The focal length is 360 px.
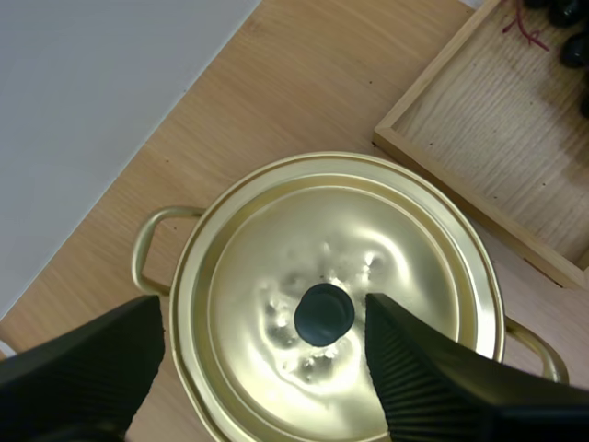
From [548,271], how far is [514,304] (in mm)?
30

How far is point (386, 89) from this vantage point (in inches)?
10.52

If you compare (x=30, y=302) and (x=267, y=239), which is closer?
(x=267, y=239)

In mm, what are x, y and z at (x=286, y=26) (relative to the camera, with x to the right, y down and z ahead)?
(-11, -156, 288)

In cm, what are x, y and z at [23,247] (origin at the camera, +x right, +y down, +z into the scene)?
(-24.1, 2.5, 30.7)

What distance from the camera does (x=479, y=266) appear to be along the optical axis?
176 mm

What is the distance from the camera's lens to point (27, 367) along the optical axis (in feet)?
0.21

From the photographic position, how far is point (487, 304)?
173 millimetres

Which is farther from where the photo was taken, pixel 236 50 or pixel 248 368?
pixel 236 50

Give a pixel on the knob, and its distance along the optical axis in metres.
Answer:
[324, 314], 0.159 metres

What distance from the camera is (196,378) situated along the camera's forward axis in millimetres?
192

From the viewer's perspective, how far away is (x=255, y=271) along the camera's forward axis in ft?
0.65

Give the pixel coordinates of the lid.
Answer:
(386, 250)

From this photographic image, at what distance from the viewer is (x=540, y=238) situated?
230mm

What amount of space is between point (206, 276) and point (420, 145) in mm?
168

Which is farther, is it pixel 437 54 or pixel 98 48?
pixel 98 48

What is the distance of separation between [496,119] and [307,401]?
0.710 ft

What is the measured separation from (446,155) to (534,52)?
0.09m

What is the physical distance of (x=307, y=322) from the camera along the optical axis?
0.523 feet
